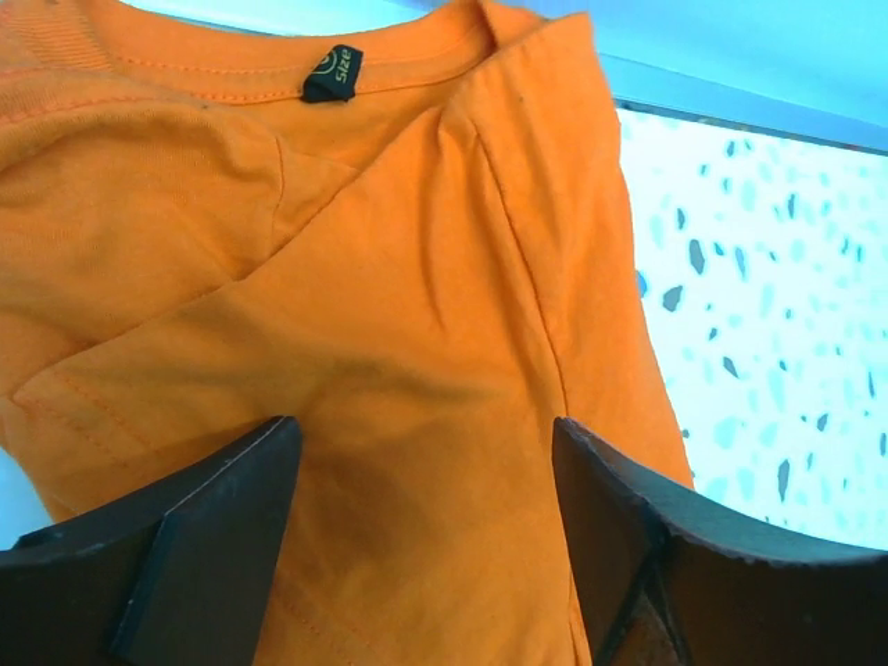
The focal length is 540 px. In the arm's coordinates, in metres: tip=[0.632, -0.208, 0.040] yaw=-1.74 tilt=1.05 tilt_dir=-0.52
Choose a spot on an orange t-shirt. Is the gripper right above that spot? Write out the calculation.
Orange t-shirt: pixel (393, 267)
Spot straight below the gripper: (407, 425)
Gap right in the picture ≈ -0.005 m
Gap up in the picture ≈ 0.047 m
Picture right, in the arm's axes = (cos(yaw), sin(yaw)) = (cos(-1.74), sin(-1.74)) = (-0.168, -0.986)
Picture up, in the arm's axes = (-sin(yaw), cos(yaw)) = (0.986, -0.168)
Move = gap right × picture right + gap up × picture up = -0.005 × (-0.168, -0.986) + 0.047 × (0.986, -0.168) = (0.047, -0.003) m
Target = tip + move = (0.632, -0.208) + (0.047, -0.003) = (0.679, -0.211) m
Length of the move = √(0.047² + (-0.003)²) = 0.047 m
Lined up (within 0.02 m)? 0.047 ≥ 0.02, so no
